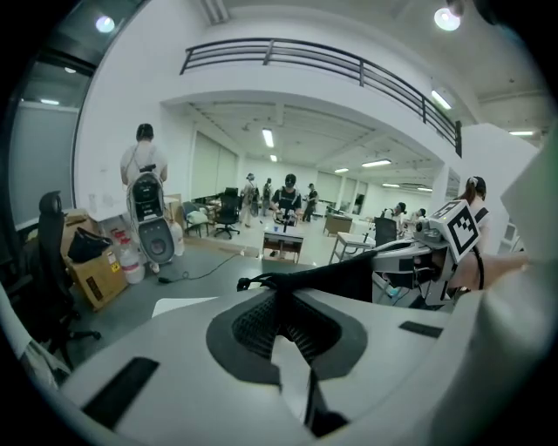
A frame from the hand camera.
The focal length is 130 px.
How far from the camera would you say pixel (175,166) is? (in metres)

about 2.165 m

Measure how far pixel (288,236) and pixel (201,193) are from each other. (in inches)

about 126.3 in

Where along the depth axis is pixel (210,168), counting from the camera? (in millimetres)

about 3819 mm

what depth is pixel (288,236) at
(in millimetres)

about 1884 mm

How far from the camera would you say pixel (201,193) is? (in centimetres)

about 359.7 cm

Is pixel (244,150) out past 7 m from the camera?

no

